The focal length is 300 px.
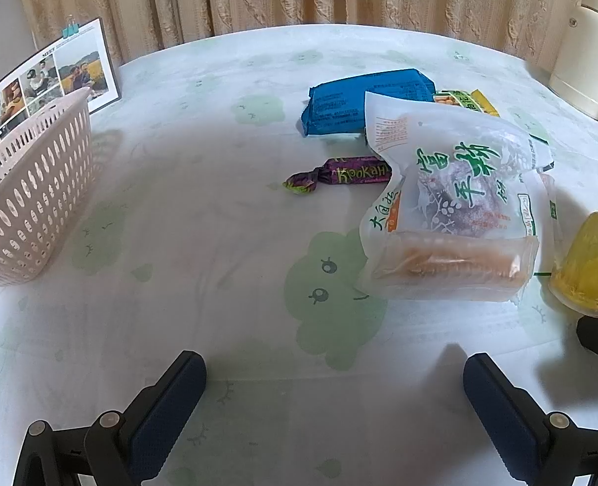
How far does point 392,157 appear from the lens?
130mm

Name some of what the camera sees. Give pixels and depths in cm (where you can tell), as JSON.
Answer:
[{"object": "blue packet", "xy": [338, 106], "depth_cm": 19.7}, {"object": "jelly cup", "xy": [590, 267], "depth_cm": 9.4}, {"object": "purple wrapped candy", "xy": [343, 175], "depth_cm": 16.9}, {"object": "clipped photo card", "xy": [36, 88]}, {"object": "pale pink slotted basket", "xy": [22, 197]}]

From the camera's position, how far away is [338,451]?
88 millimetres

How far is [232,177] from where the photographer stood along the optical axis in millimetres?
189

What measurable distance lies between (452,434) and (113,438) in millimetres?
112

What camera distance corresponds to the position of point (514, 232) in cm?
11.9

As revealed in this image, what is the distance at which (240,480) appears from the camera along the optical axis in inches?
3.26

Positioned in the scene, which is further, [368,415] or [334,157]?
[334,157]

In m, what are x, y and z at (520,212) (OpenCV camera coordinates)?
(0.109, -0.018, 0.122)

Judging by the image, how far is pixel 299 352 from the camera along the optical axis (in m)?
0.114

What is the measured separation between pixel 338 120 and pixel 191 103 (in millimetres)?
176

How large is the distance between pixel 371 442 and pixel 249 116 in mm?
247

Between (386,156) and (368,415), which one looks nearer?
(368,415)

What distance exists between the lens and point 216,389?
106 mm

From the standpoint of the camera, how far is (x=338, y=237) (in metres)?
0.148

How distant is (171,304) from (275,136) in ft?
0.469

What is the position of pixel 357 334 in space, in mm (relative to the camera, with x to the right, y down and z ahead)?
(23, 37, 116)

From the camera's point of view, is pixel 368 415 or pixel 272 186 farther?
pixel 272 186
